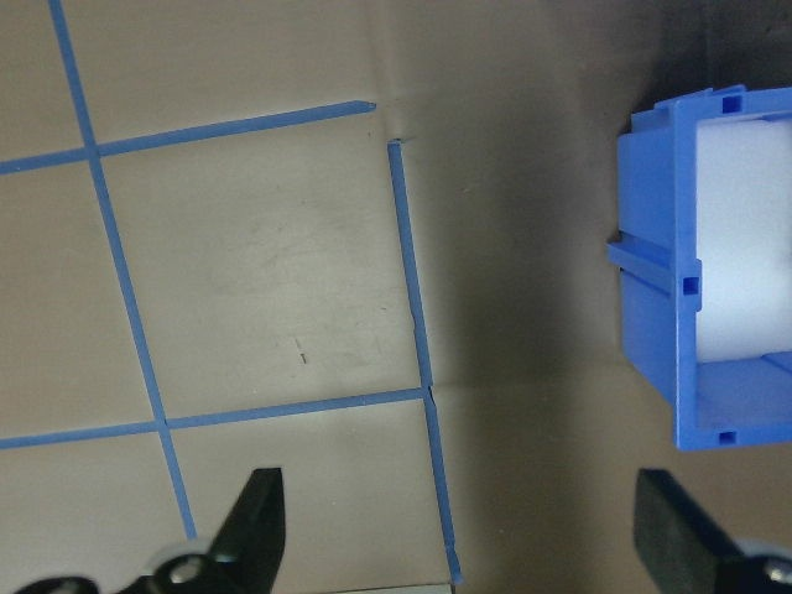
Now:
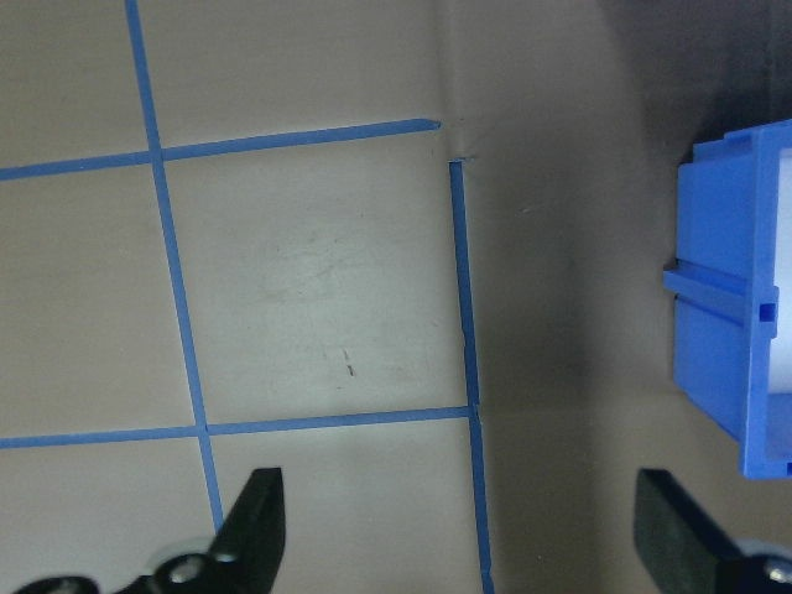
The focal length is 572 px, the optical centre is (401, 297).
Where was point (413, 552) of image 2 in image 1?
[378, 532]
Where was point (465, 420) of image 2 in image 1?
[420, 401]
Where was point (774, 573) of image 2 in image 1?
on the gripper
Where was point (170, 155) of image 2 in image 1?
[106, 151]
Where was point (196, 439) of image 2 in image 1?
[156, 434]
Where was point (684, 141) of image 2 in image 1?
[624, 111]
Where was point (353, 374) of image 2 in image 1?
[306, 362]
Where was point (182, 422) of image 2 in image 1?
[141, 418]
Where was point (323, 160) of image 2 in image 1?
[260, 148]
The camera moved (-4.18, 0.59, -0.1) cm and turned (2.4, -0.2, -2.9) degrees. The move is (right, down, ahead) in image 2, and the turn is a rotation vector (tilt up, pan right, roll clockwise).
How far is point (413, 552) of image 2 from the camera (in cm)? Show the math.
In image 1: (378, 532)
Lens distortion: small
Corrected for the turn = (378, 532) rotated by (-2.4, 0.2, 2.9) degrees = (367, 559)
Disparity in x = 367 − 413 = -46 px
Pixels from centre = 367 − 401 = -34 px
Depth = (focal length × move right − pixels from centre × move ahead) ÷ disparity = (572 × (-4.18) − (-34) × (-0.1)) ÷ (-46) = (-2390.96 − 3.4) ÷ (-46) = -2394.36 ÷ (-46) = 52.1 cm
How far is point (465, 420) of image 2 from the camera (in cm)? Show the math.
In image 1: (420, 401)
Lens distortion: small
Corrected for the turn = (420, 401) rotated by (-2.4, 0.2, 2.9) degrees = (416, 427)
Disparity in x = 416 − 465 = -49 px
Pixels from centre = 416 − 401 = 15 px
Depth = (focal length × move right − pixels from centre × move ahead) ÷ disparity = (572 × (-4.18) − 15 × (-0.1)) ÷ (-49) = (-2390.96 − (-1.5)) ÷ (-49) = -2389.46 ÷ (-49) = 48.8 cm
